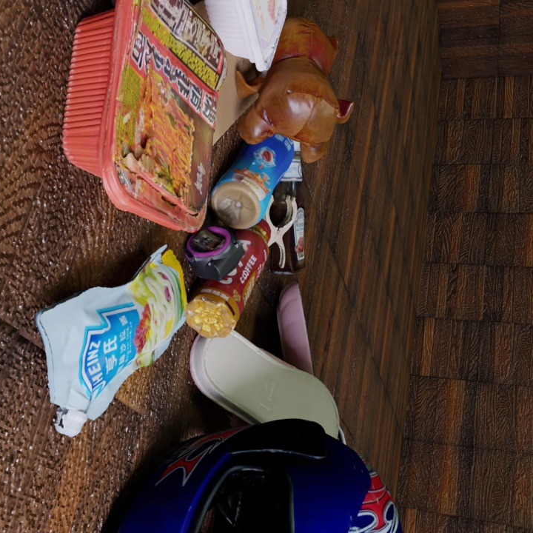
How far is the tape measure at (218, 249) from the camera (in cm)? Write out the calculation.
Edge pixels: (184, 253), (244, 253)
Real size ≈ 6.2 cm
Size in the image = 244 - 184 = 60 px
Focal length ≈ 680 px
Distance from the camera = focal length · real size / size in the image = 680 · 6.2 / 60 = 70.3 cm
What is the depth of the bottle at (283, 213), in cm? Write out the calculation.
Edge pixels: (293, 142), (293, 273)
Real size ≈ 19.1 cm
Size in the image = 273 - 142 = 131 px
Distance from the camera = focal length · real size / size in the image = 680 · 19.1 / 131 = 99.1 cm
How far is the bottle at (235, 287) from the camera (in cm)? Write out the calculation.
Edge pixels: (261, 220), (203, 336)
Real size ≈ 14.8 cm
Size in the image = √((261 - 203)² + (336 - 220)²) = 130 px
Distance from the camera = focal length · real size / size in the image = 680 · 14.8 / 130 = 77.4 cm
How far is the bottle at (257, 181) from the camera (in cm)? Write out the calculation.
Edge pixels: (277, 134), (230, 227)
Real size ≈ 12.9 cm
Size in the image = √((277 - 230)² + (227 - 134)²) = 104 px
Distance from the camera = focal length · real size / size in the image = 680 · 12.9 / 104 = 84.3 cm
